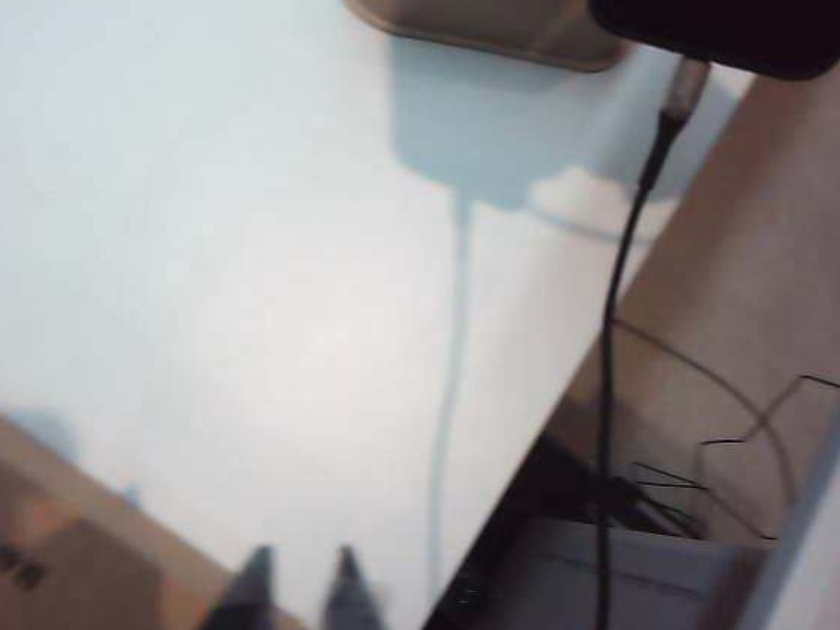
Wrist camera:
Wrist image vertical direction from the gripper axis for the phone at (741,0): up
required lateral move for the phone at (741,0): right
